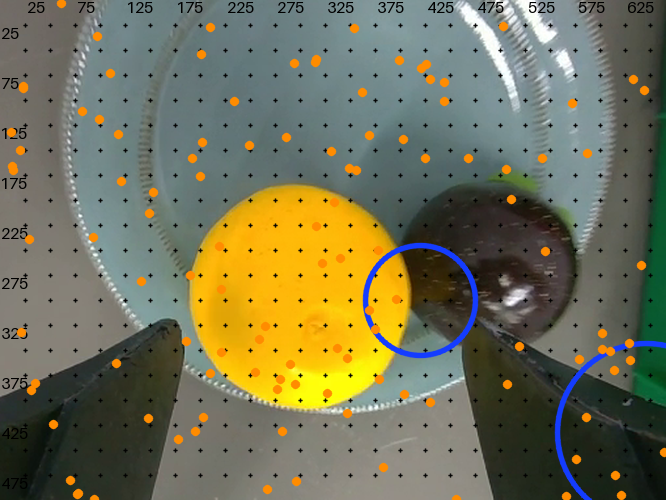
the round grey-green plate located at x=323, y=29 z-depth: 20 centimeters.
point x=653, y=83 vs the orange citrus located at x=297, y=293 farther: Point x=653, y=83.
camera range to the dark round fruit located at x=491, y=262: 17 centimeters.
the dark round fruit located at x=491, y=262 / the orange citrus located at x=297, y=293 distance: 7 centimeters.
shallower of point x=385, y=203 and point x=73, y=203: Point x=73, y=203.
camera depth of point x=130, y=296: 20 centimeters.
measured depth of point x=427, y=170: 22 centimeters.
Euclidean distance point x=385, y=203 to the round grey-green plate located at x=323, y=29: 7 centimeters.
